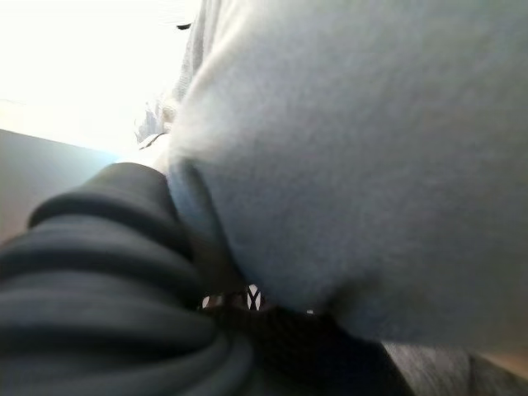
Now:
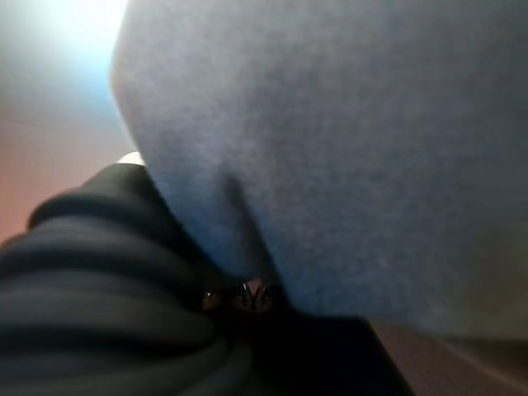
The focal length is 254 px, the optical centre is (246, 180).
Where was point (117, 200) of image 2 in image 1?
on the gripper
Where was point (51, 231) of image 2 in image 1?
on the gripper
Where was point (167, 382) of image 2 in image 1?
on the gripper
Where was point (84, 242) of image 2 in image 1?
on the gripper
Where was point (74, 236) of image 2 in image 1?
on the gripper
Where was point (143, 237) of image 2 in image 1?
on the gripper
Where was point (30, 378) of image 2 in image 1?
on the gripper
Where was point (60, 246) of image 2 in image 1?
on the gripper
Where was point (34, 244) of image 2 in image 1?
on the gripper
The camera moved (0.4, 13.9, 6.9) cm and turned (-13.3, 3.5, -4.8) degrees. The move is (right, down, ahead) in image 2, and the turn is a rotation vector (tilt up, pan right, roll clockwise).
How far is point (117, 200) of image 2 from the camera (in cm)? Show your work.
Match in image 1: it moves with the camera, so can't triangulate
Depth ~ 5.5 cm
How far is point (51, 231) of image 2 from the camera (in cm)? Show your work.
Match in image 1: it moves with the camera, so can't triangulate
Depth ~ 4.7 cm
